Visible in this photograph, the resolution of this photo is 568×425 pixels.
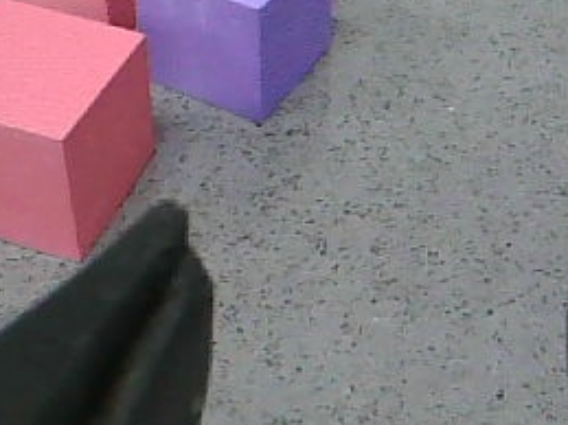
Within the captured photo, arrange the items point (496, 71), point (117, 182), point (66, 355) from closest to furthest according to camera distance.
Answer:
point (66, 355), point (117, 182), point (496, 71)

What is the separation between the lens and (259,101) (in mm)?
442

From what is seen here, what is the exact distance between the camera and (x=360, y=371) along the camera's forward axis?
0.368m

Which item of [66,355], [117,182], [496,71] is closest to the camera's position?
[66,355]

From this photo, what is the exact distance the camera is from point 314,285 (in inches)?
15.46

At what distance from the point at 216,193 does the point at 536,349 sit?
135 mm

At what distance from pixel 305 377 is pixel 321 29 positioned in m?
0.167

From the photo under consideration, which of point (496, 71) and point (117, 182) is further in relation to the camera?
point (496, 71)

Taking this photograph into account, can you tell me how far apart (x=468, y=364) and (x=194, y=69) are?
168mm

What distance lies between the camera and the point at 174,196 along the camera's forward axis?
1.390 feet

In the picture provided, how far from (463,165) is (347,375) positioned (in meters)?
0.109

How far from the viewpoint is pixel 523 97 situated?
0.461m

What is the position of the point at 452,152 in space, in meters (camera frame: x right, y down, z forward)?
(0.069, -0.024, 0.438)

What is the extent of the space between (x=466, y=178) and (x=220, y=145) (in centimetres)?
10.0

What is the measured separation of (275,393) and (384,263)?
6.5 centimetres

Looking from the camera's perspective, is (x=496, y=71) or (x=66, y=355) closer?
(x=66, y=355)

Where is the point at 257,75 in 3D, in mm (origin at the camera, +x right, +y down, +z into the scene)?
(-11, -54, 432)

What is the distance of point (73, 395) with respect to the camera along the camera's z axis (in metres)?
0.085

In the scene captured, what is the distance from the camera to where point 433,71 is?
47.3 cm

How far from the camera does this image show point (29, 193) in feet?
1.262

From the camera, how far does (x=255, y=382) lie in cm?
36.7

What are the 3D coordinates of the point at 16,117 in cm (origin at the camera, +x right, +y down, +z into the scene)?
(-8.7, -3.2, 36.5)
